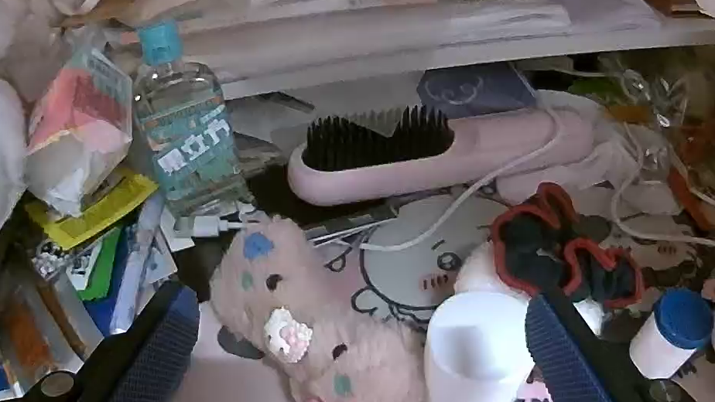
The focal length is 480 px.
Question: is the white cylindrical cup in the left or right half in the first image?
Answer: right

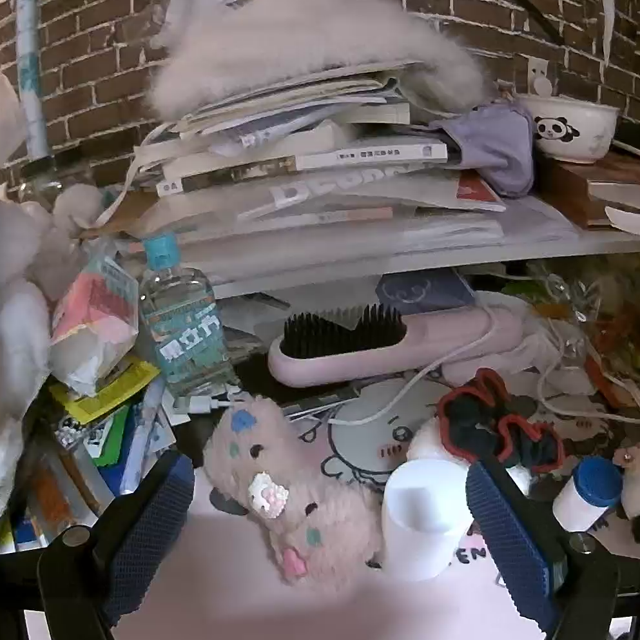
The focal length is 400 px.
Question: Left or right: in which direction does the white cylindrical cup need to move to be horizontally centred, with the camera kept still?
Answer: left

